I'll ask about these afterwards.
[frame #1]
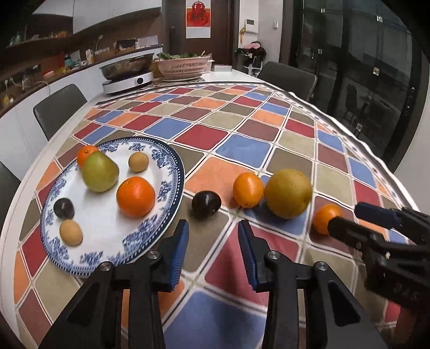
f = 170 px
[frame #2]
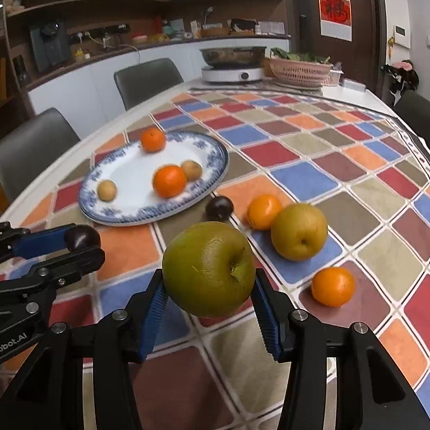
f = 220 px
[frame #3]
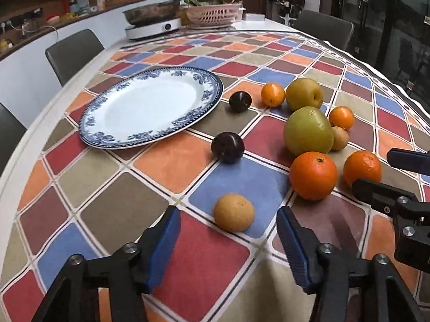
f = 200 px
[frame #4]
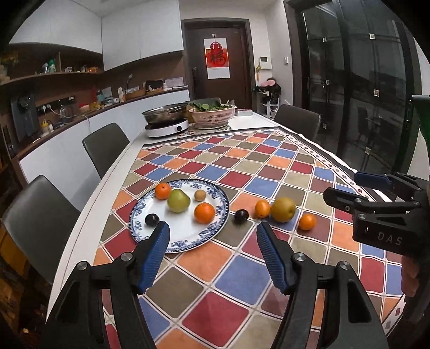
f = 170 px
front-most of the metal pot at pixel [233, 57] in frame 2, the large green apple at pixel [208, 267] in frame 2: the large green apple
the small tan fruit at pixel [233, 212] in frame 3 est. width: 3 cm
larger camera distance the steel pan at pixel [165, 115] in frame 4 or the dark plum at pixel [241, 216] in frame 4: the steel pan
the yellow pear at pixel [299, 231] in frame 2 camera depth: 15 cm
